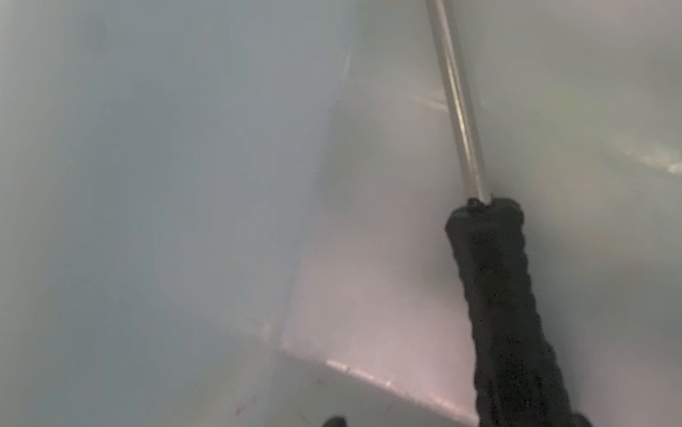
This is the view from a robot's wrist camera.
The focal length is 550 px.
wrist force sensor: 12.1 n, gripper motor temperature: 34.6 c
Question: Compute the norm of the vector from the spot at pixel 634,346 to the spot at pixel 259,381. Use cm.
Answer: approx 8.8 cm

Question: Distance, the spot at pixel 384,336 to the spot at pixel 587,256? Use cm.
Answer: Roughly 4.9 cm in a straight line.

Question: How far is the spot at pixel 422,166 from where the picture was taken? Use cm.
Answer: It's 11.7 cm away.

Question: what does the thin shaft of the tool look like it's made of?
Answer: shiny metal

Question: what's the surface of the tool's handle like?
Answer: it has a bumpy, ridged texture along its sides.

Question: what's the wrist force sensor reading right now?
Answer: the wrist force sensor is reading 12.1 n.

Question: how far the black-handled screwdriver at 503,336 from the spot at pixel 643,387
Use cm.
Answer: About 3.5 cm, straight-line.

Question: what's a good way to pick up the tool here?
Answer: grip it firmly by the handle

